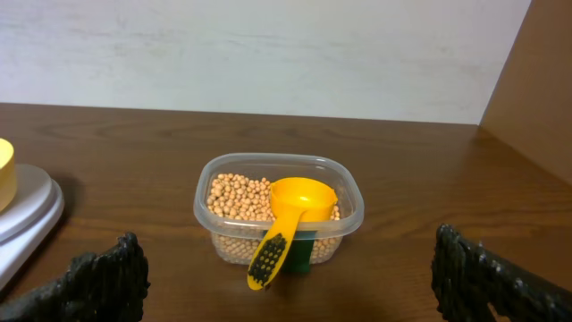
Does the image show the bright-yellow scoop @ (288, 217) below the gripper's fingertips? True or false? False.
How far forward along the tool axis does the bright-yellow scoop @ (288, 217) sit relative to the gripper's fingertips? Measured along the approach axis, the fingertips are short of the bright-yellow scoop @ (288, 217) by 13.1 cm.
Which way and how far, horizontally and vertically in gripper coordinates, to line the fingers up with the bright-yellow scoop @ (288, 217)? Aligning the claw with the bright-yellow scoop @ (288, 217) in the tool frame takes 0.3 cm right and 7.5 cm down.
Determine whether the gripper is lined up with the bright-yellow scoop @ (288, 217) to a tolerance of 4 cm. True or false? false
